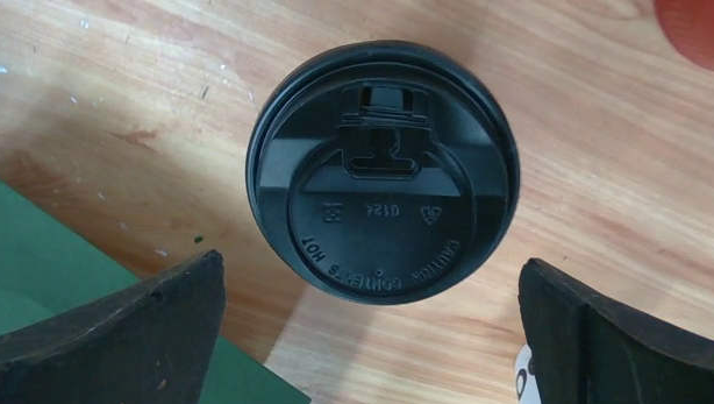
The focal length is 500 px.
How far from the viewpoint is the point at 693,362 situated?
0.064 metres

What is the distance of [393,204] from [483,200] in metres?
0.027

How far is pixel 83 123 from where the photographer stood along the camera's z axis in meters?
0.276

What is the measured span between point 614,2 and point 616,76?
36mm

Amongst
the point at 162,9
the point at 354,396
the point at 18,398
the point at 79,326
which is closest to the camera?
the point at 18,398

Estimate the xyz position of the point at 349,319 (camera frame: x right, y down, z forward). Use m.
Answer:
(-0.004, 0.075, 0.319)

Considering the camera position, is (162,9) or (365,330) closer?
(162,9)

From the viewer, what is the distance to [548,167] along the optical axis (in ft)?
0.886

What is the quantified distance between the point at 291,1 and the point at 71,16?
10.9 centimetres

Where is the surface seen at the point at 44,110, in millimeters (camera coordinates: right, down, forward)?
(-165, -49, 274)

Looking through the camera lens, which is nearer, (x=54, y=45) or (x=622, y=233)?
(x=54, y=45)

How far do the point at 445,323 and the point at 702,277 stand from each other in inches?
6.36

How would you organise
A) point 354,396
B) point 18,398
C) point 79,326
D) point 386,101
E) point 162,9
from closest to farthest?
point 18,398 < point 79,326 < point 386,101 < point 162,9 < point 354,396

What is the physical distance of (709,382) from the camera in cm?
5.5

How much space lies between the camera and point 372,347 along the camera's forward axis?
327 millimetres

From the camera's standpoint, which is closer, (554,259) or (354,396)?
(554,259)

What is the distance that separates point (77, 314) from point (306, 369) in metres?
0.255

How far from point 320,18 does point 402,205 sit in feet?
0.450

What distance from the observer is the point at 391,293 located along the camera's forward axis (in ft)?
0.540

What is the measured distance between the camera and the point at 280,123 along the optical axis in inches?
5.55

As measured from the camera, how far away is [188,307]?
0.125 m

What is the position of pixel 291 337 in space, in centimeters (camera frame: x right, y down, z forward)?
(-4.2, 8.8, 32.7)

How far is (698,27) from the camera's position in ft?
0.672
